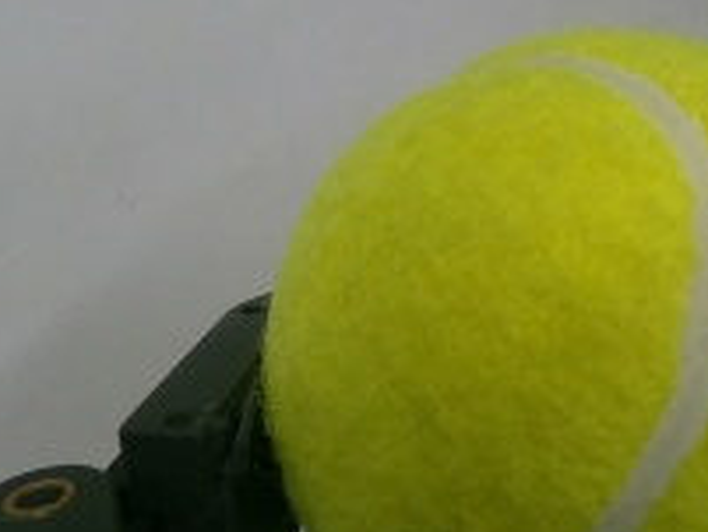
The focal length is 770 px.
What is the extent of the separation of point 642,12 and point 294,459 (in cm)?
18.7

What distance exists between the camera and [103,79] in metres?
0.182

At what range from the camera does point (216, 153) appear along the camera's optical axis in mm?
174

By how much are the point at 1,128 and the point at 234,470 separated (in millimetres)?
124

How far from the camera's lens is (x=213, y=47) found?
0.188m

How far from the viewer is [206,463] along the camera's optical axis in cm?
7.2

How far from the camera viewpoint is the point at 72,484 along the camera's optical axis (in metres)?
0.075

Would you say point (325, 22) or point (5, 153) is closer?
point (5, 153)

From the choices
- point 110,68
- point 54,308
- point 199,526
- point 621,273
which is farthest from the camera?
point 110,68

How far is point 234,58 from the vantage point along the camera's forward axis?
186mm

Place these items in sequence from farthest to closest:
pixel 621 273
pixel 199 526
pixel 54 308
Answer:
1. pixel 54 308
2. pixel 199 526
3. pixel 621 273

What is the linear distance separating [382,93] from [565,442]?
15.1 centimetres

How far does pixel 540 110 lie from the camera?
4.8cm

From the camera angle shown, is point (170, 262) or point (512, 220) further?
point (170, 262)

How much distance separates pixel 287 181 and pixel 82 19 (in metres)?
0.062

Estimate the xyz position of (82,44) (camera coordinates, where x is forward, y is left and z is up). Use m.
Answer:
(0.186, 0.058, 0.048)

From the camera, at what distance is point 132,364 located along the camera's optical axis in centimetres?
15.0

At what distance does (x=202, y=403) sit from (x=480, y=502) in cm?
4.0

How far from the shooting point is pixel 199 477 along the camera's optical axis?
72 millimetres

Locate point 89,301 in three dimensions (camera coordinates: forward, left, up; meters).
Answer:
(0.156, 0.049, -0.007)

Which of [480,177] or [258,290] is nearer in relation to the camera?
[480,177]

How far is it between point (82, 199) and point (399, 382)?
13.4cm

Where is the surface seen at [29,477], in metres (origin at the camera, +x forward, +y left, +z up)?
(0.077, 0.030, -0.020)
